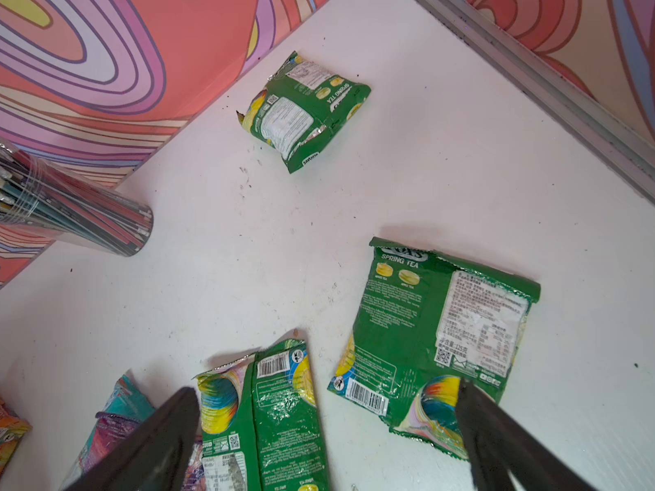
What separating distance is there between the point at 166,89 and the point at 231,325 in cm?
37.8

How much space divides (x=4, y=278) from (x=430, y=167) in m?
0.872

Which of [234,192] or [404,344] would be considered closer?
[404,344]

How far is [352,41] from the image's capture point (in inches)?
14.80

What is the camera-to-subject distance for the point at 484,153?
0.273 m

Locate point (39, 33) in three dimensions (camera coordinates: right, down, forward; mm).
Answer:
(-363, -251, 338)

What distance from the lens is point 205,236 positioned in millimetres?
381

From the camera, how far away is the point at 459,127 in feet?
0.951

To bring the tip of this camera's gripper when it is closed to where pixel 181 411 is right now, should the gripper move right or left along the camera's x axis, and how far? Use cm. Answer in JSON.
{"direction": "left", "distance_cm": 4.2}

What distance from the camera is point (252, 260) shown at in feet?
1.122

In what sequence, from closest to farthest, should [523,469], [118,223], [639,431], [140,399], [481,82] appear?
1. [523,469]
2. [639,431]
3. [481,82]
4. [140,399]
5. [118,223]

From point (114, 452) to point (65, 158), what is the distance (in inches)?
23.07

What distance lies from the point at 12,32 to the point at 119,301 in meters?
0.343

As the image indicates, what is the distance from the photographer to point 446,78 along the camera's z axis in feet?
1.016

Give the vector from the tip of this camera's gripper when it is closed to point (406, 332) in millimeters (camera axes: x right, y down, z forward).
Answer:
(68, 17, 137)

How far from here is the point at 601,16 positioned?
0.242m

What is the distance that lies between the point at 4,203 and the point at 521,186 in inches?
20.60

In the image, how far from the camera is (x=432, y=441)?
0.219 meters

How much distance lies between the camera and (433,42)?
32.8 centimetres

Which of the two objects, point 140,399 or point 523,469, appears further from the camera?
point 140,399

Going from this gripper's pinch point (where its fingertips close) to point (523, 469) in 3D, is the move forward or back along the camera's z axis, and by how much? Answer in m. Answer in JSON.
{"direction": "back", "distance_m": 0.029}

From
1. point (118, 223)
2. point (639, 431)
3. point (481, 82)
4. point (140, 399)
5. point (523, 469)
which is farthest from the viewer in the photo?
point (118, 223)

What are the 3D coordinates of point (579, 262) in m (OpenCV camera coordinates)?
(0.202, 0.013, 0.226)

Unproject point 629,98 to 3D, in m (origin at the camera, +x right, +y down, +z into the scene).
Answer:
(0.277, -0.126, 0.258)

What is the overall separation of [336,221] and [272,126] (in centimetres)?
13.3

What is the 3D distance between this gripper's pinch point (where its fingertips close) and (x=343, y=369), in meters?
0.164

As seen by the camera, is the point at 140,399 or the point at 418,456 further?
the point at 140,399
